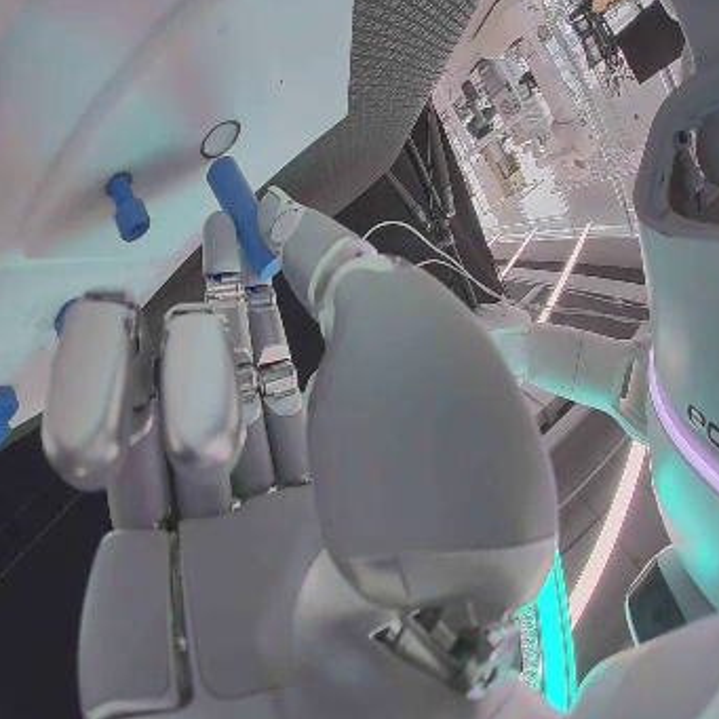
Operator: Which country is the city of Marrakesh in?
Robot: Marrakesh is in Morocco.
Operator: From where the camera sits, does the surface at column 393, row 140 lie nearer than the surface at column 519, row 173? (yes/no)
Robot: yes
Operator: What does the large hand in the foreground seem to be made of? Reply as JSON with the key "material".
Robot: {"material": "plastic and metal"}
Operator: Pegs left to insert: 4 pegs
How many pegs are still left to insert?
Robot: There are 4 pegs left to insert.
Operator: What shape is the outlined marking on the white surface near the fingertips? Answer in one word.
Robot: Circle
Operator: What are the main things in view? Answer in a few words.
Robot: Robot hand, blue pegs, white board, robot body, light strips
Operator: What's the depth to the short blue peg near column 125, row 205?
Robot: 75 mm
